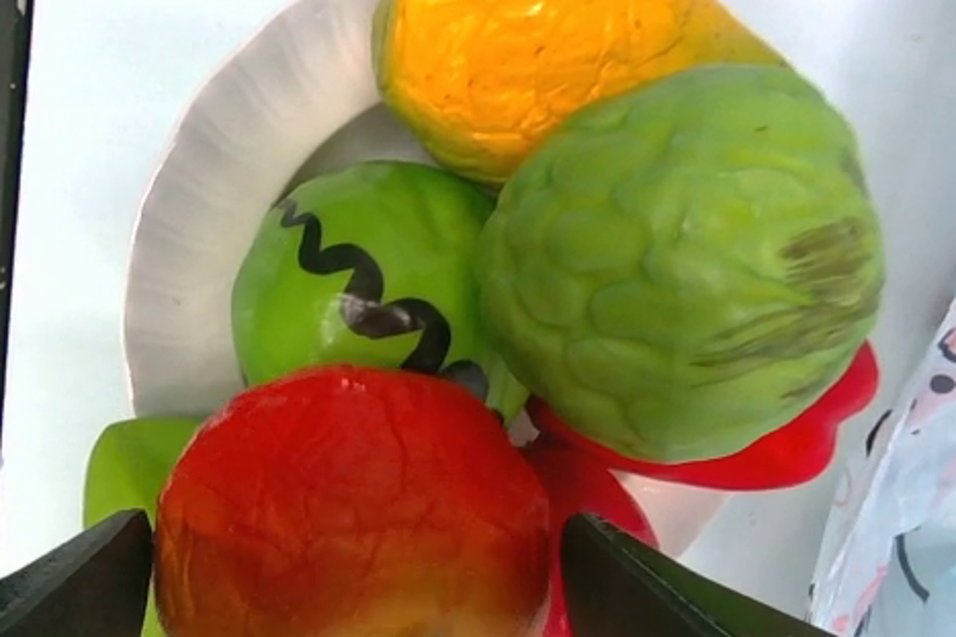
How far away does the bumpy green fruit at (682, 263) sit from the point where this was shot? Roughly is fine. 12 cm
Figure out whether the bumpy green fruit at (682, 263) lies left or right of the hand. right
